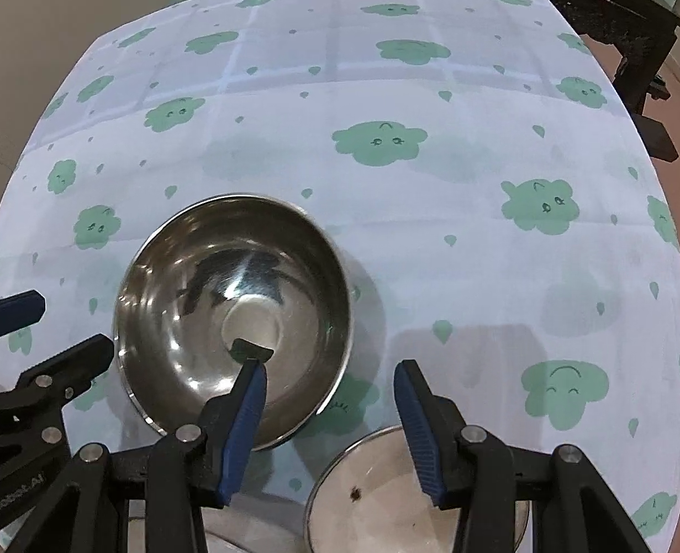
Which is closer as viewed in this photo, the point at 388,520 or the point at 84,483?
the point at 84,483

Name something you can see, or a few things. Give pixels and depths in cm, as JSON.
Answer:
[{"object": "shiny steel bowl", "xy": [236, 320], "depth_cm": 18.1}, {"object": "small white bowl", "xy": [380, 514], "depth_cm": 16.2}]

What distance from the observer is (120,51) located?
1.161 feet

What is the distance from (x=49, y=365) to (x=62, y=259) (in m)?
0.217

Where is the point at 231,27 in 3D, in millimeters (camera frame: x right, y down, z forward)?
(-132, -310, 322)

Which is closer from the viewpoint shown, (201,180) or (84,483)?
(84,483)

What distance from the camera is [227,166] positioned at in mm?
246

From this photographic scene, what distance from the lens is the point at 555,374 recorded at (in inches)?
6.90

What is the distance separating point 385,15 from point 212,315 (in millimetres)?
359

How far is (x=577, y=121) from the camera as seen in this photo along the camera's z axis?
9.02 inches

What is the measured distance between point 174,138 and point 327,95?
0.143m

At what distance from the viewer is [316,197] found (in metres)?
0.228

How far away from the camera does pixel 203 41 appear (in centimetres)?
31.8

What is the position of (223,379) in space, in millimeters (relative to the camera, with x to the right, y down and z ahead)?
(-63, 56, 172)

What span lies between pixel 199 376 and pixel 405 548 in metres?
0.161

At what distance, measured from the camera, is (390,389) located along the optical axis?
186 millimetres

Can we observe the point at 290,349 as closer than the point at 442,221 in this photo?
Yes

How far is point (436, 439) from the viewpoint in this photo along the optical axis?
7.7cm
